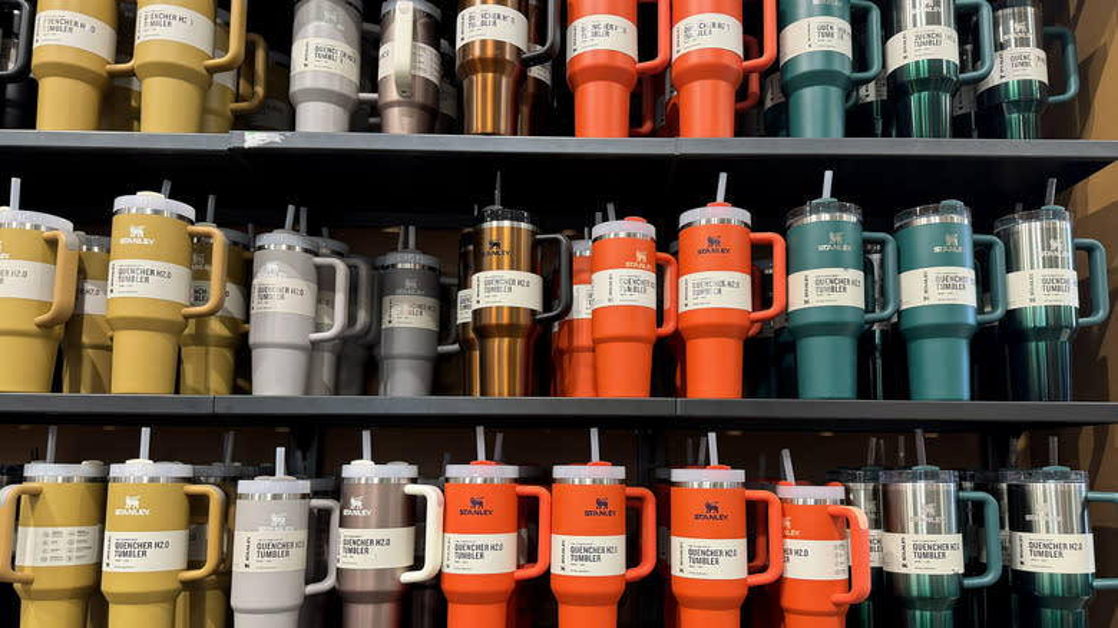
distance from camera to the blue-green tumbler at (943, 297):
1.53 meters
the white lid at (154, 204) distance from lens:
1.52 meters
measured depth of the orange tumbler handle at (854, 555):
1.45 meters
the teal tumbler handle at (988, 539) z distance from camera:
1.52 meters
